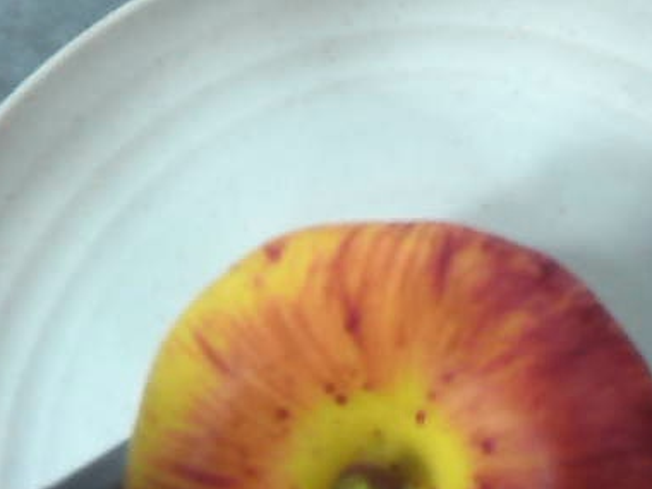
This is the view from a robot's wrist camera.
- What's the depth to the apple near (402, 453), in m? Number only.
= 0.083
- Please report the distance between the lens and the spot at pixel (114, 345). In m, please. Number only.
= 0.157
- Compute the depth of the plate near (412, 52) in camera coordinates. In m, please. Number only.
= 0.147
